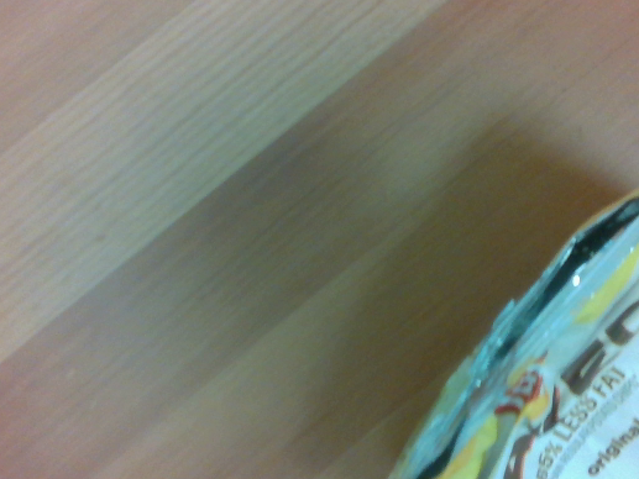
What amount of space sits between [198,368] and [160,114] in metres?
0.07

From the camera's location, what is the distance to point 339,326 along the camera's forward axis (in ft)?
0.71

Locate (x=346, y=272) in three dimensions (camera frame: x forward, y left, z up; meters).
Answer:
(0.214, -0.008, -0.009)

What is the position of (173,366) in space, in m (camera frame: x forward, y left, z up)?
(0.213, 0.041, -0.036)

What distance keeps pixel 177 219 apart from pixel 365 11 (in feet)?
0.26

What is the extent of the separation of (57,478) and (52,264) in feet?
0.20

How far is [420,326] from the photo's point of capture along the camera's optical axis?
217 mm

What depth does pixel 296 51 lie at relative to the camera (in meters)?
0.21

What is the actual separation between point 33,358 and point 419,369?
0.11m

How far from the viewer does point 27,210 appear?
206mm

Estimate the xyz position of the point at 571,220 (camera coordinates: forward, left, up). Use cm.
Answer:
(21.8, -7.4, 0.6)

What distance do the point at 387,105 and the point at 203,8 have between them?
5.7 cm

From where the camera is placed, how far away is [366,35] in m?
0.21

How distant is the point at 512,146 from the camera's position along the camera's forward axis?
214 millimetres

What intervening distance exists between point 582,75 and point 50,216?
0.505ft

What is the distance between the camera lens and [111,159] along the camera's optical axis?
207mm

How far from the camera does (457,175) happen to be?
0.21 metres

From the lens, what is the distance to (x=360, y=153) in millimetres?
211
